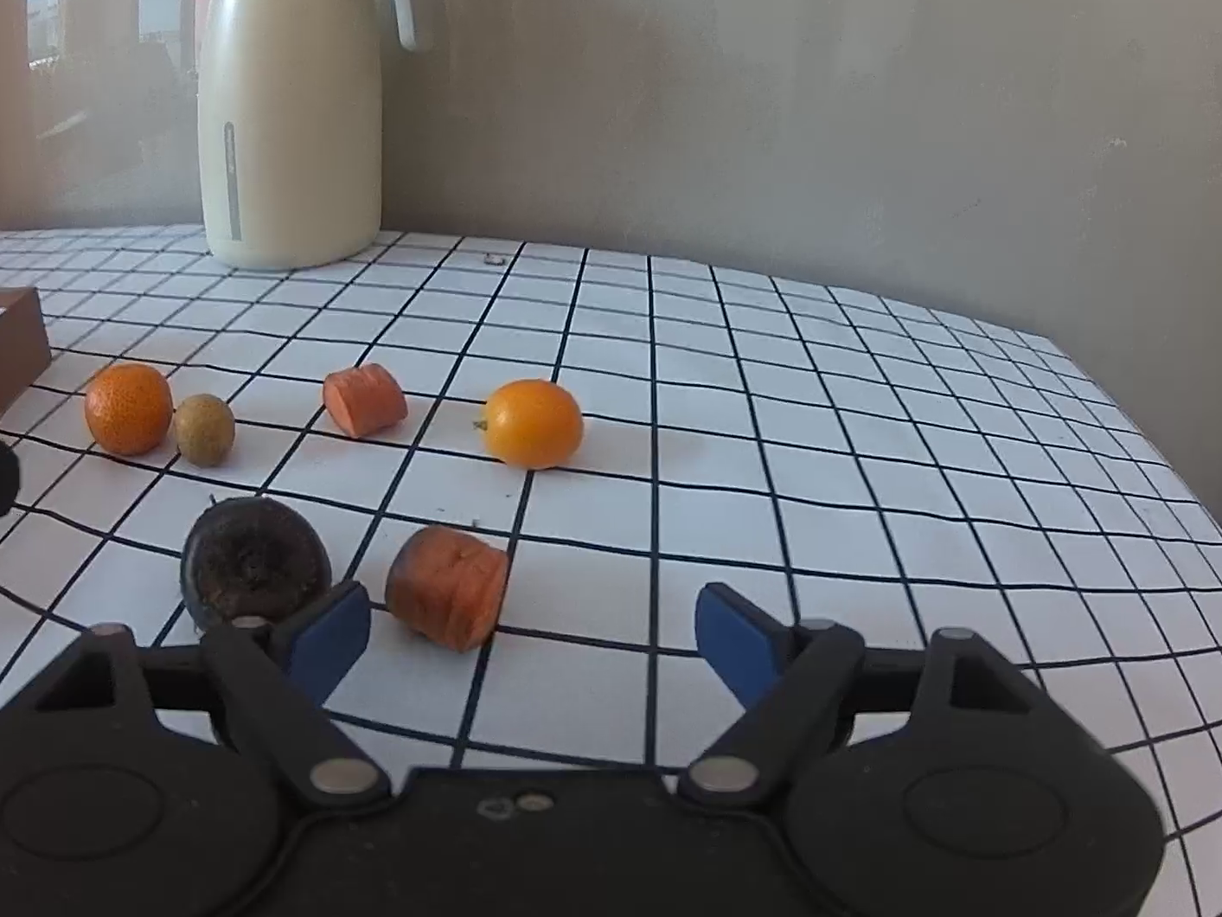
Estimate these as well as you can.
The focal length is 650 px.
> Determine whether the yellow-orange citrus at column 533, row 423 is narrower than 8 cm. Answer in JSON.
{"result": true}
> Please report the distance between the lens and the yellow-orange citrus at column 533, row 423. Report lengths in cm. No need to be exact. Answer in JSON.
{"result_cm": 23}
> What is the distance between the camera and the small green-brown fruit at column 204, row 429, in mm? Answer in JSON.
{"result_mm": 218}
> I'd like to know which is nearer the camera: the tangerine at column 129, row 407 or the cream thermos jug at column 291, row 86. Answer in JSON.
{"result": "tangerine"}
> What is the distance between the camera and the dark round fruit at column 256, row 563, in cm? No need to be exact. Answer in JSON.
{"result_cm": 15}
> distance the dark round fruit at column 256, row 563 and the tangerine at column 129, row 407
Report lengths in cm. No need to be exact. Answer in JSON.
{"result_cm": 11}
